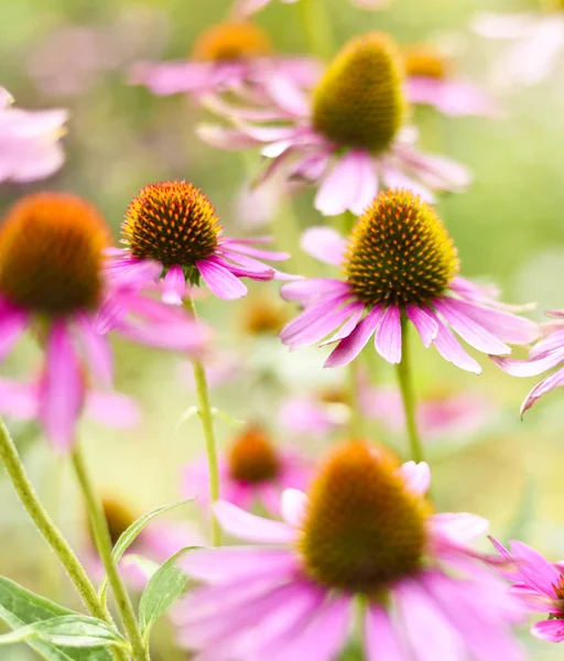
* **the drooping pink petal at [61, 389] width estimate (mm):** 10
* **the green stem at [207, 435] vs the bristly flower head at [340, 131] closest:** green stem
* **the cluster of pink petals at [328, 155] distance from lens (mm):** 510
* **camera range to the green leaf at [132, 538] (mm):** 371
